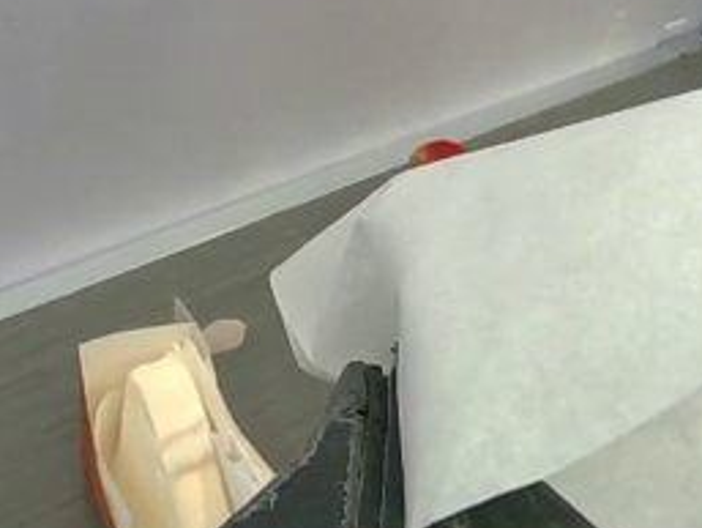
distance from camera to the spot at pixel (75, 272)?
Maybe 69.6 centimetres.
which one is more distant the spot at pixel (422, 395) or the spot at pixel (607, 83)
That's the spot at pixel (607, 83).
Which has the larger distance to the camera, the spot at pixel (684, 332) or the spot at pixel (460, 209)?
The spot at pixel (460, 209) is further away.
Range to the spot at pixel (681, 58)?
Its depth is about 89.9 centimetres.
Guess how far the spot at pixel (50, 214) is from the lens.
That's 67.5 centimetres.
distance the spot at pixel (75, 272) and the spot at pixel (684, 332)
60.7 centimetres
